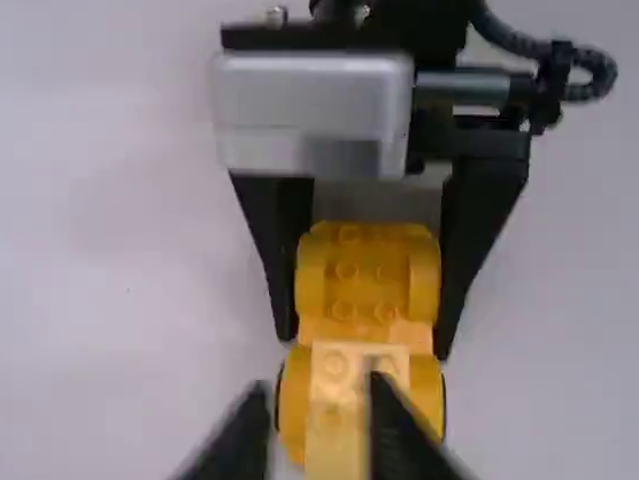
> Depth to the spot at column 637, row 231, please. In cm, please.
~19.7cm
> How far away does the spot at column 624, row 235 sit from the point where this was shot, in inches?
~7.7in
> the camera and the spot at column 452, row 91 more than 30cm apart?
no
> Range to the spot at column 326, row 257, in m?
~0.169m
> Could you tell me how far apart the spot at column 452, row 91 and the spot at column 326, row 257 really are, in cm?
~7.3cm
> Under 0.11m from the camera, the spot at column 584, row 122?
no
